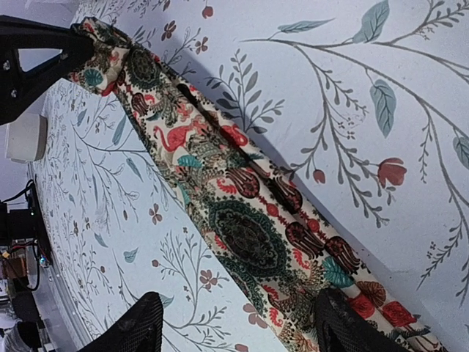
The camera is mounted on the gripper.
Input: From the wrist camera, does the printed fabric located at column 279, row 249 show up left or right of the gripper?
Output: Relative to the gripper, the printed fabric located at column 279, row 249 is on the right.
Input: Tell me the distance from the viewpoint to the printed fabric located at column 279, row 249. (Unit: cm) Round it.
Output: The scene depth at the printed fabric located at column 279, row 249 is 10 cm.
